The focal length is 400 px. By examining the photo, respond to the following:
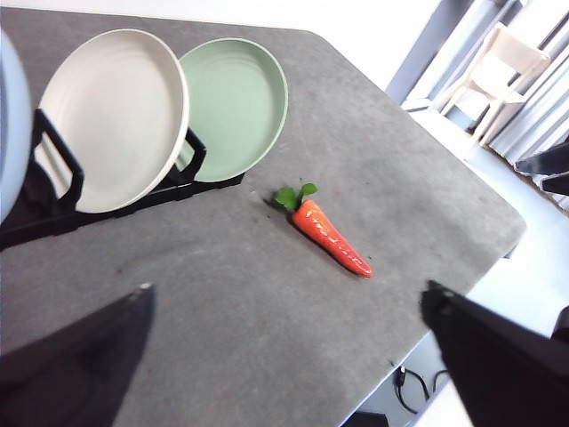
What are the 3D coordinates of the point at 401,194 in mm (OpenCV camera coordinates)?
(207, -37, 758)

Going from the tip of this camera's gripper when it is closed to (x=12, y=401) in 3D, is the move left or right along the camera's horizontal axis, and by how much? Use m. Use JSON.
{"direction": "left", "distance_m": 0.050}

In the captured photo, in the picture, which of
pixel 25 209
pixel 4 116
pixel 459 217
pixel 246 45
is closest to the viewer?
pixel 4 116

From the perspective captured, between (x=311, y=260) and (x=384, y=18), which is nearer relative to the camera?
(x=311, y=260)

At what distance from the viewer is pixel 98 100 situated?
459 millimetres

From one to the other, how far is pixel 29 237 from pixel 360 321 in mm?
381

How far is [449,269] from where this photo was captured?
26.17 inches

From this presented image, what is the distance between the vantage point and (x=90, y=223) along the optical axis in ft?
1.468

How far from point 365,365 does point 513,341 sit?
1.338 ft

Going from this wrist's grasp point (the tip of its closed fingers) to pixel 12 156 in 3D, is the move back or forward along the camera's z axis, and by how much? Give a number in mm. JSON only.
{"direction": "forward", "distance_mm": 159}

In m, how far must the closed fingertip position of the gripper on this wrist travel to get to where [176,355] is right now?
0.296

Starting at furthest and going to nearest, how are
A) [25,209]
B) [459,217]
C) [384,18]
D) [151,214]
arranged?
[384,18] > [459,217] > [151,214] > [25,209]

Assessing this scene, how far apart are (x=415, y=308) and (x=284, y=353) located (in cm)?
22.9

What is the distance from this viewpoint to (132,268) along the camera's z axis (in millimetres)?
430

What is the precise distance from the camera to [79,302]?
0.385 metres

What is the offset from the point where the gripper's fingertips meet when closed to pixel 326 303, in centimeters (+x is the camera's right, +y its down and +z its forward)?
(4.5, 8.5, 37.2)

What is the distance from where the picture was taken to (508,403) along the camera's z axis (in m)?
0.092

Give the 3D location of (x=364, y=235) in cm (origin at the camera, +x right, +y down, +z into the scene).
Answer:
(11.4, 3.3, 63.1)

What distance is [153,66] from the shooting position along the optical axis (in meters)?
0.437

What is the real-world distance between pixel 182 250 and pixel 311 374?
0.654 ft

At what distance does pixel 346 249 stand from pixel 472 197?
0.455 metres

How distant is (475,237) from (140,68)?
0.639 meters

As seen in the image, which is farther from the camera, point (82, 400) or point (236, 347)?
point (236, 347)

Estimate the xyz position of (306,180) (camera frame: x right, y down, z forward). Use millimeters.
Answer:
(25, -56, 663)

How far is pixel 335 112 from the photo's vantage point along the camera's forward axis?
34.21 inches

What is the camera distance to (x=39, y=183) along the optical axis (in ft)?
1.409

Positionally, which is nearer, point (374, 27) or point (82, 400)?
point (82, 400)
